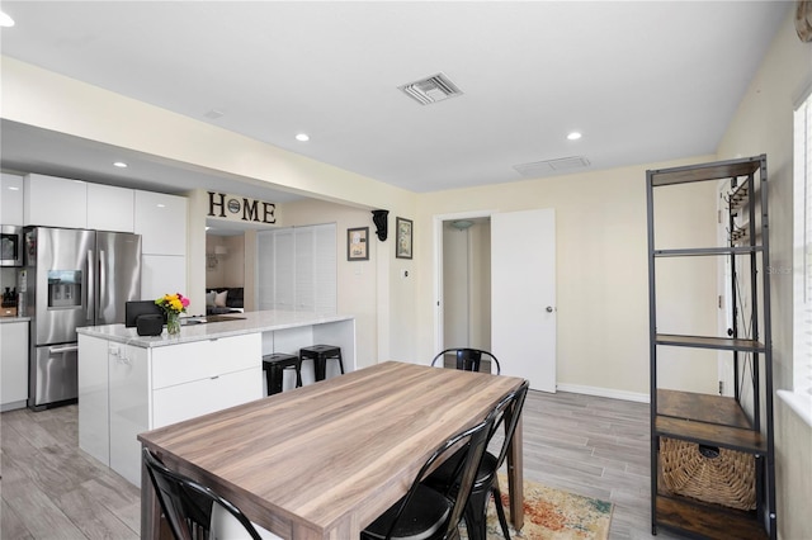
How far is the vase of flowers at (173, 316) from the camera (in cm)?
271.7
